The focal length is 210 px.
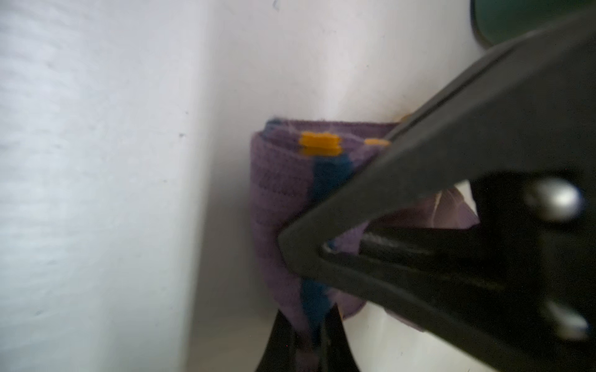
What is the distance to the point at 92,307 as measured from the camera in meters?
0.06

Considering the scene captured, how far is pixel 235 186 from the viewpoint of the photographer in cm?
7.7

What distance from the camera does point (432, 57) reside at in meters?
0.12

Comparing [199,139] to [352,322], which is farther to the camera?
[352,322]

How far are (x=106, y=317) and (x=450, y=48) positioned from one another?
0.21m

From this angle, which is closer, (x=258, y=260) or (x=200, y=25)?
(x=200, y=25)

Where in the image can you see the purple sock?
(280, 193)

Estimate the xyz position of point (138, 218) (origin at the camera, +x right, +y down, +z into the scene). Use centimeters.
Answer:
(-5.0, 1.0, 6.2)

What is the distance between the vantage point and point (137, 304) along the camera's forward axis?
0.07 m

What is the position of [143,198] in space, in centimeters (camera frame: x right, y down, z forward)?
(-4.8, 0.5, 6.2)

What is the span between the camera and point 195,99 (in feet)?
0.21

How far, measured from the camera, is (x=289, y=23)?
0.246 feet

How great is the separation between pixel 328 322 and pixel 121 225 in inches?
2.77

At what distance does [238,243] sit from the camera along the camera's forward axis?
8.2 cm

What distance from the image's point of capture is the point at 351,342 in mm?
137

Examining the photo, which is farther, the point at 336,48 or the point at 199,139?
the point at 336,48

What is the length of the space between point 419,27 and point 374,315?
17.0 centimetres
